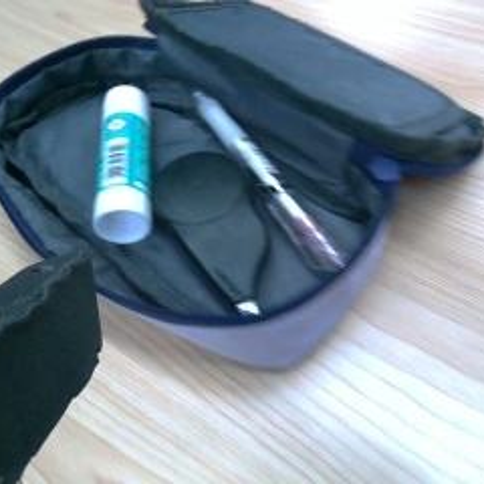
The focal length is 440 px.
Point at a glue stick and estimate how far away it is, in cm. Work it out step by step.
Location: (122, 196)
Edges: (99, 164), (150, 164)
Size in the image = 150 − 99 = 51 px
Physical size ≈ 2.3 cm
Depth = focal length × physical size ÷ size in the image = 440 × 2.3 ÷ 51 = 19.8 cm
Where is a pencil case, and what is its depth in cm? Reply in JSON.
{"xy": [351, 126], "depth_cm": 19.8}
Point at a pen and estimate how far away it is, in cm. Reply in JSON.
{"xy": [309, 238], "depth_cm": 20.4}
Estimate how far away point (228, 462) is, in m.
0.164
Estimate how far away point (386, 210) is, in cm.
19.7
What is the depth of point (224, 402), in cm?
17.6
